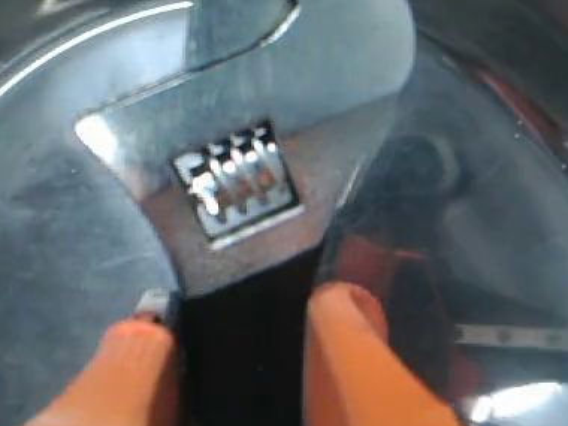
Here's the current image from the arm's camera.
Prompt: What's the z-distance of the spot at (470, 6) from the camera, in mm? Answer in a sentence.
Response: From the viewpoint of this photo, the spot at (470, 6) is 153 mm away.

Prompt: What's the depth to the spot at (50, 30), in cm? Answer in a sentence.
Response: The depth of the spot at (50, 30) is 17.7 cm.

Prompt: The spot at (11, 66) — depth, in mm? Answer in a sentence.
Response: The camera is separated from the spot at (11, 66) by 181 mm.

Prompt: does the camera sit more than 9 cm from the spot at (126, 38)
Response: Yep

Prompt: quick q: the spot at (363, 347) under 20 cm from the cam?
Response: Yep

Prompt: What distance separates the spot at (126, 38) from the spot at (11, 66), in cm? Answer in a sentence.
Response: The segment joining the spot at (126, 38) and the spot at (11, 66) has a length of 3.0 cm.

